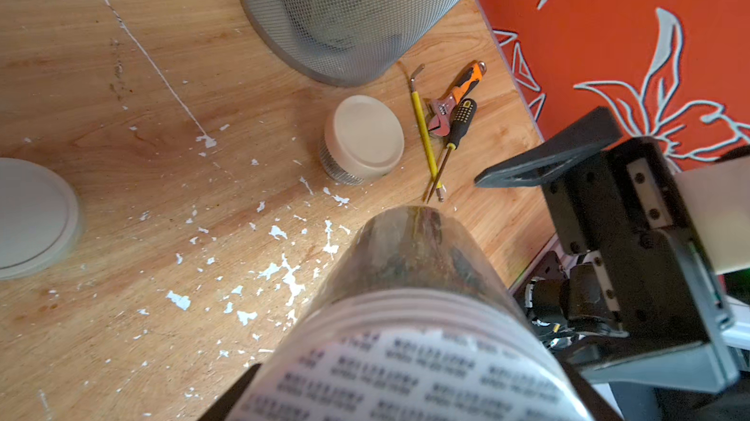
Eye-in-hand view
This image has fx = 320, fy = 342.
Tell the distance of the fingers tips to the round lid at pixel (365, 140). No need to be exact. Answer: ~10 in.
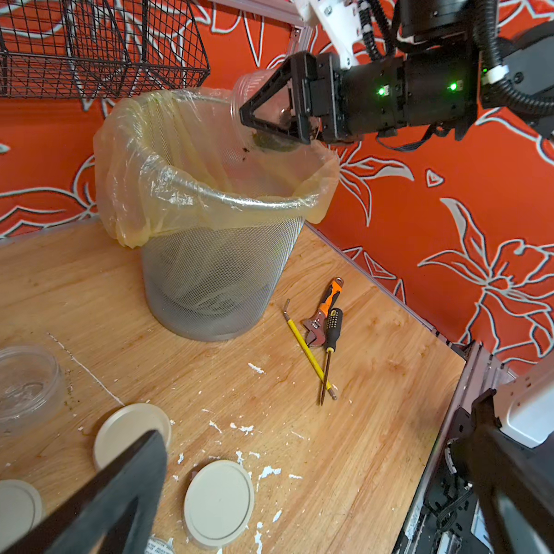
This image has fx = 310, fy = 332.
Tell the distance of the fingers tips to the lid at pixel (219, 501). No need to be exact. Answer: ~14 in.
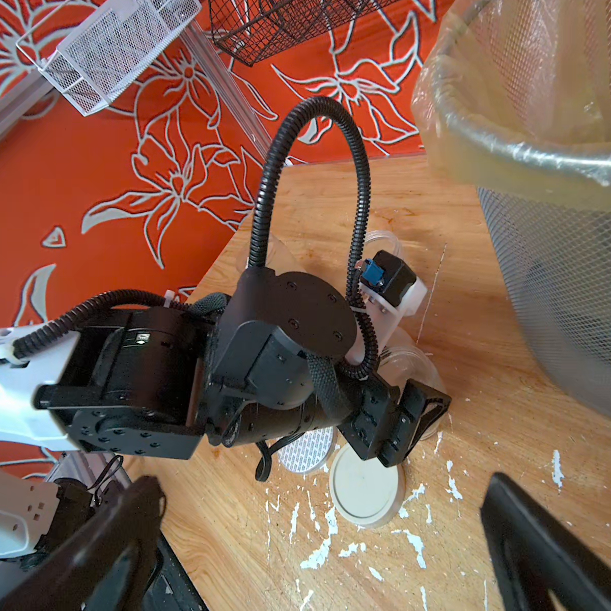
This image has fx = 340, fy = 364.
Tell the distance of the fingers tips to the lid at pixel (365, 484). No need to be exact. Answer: ~12 in.
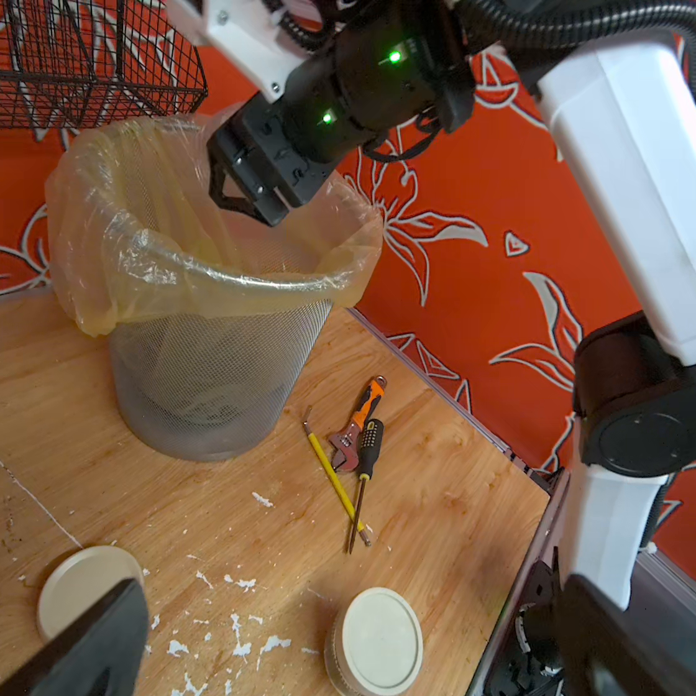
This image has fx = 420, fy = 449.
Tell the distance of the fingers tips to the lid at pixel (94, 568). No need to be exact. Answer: ~16 in.
